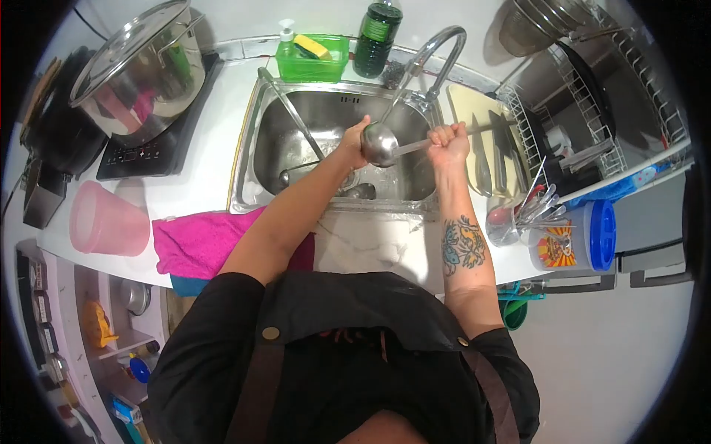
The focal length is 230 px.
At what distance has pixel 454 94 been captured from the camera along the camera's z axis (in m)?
0.511

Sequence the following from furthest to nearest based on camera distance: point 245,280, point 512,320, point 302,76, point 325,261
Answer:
point 512,320 → point 302,76 → point 325,261 → point 245,280

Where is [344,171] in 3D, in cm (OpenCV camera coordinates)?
(-1.5, -9.0, 39.2)

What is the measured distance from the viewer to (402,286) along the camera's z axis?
0.937 ft

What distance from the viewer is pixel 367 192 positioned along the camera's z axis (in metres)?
0.580

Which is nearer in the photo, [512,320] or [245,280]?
[245,280]

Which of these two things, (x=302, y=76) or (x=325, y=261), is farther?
(x=302, y=76)

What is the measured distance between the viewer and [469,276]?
0.298 meters

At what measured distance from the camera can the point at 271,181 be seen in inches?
21.24

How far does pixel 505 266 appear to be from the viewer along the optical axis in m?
0.483

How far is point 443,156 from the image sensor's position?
355 millimetres

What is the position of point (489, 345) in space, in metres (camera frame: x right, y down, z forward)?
(0.156, 0.140, 0.200)

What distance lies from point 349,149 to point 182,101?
36.5 centimetres

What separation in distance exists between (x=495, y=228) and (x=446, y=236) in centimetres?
19.4

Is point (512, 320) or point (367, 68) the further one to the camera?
point (512, 320)

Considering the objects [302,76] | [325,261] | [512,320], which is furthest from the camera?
[512,320]

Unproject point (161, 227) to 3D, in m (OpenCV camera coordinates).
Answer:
(-0.374, 0.010, 0.330)

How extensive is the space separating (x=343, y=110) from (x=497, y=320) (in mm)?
701

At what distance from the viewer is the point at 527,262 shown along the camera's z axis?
1.578ft

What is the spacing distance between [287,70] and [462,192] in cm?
45.0

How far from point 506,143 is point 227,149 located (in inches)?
28.31

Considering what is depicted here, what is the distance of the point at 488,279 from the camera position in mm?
294

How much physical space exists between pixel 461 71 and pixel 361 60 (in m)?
0.295
